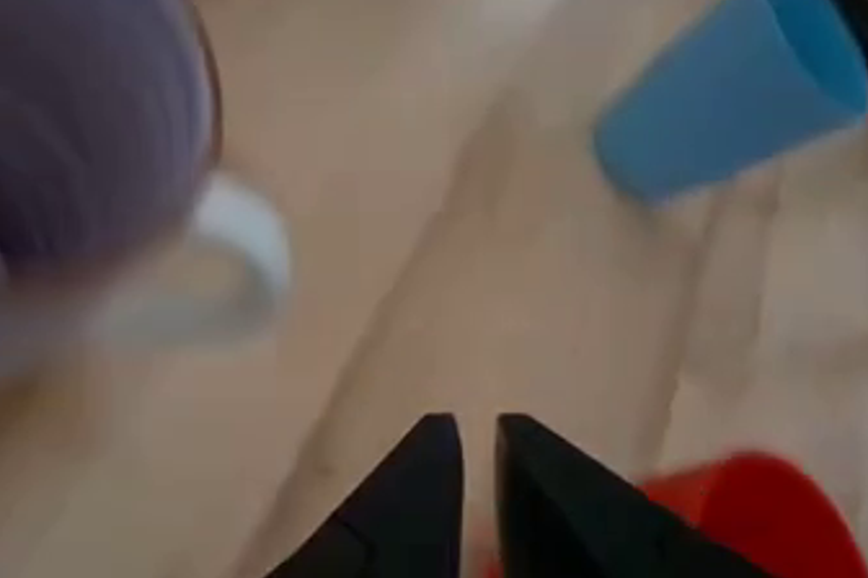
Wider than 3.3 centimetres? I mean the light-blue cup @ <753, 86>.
yes
